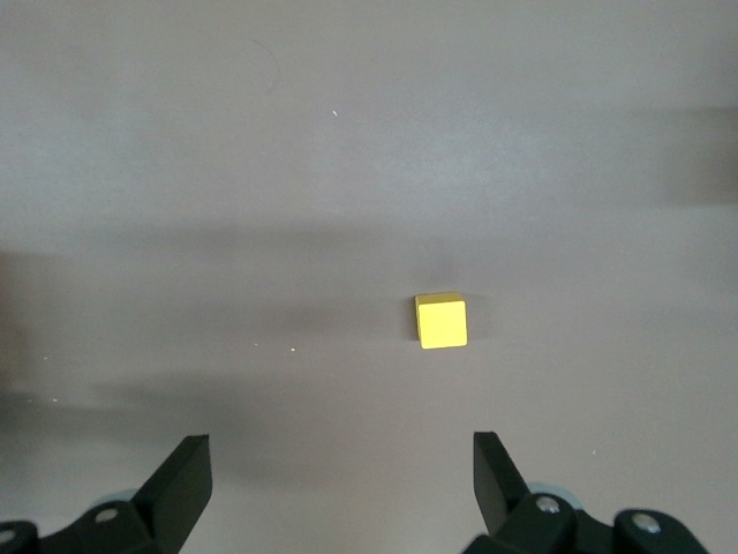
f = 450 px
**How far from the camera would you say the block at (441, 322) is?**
about 0.475 m

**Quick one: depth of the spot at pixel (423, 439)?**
about 0.551 m

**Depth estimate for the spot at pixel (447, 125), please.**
about 0.484 m

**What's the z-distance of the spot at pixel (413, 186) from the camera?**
about 0.497 m

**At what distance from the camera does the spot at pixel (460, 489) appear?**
about 0.562 m

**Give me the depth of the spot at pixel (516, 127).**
about 0.482 m

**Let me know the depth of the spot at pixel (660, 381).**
about 0.527 m

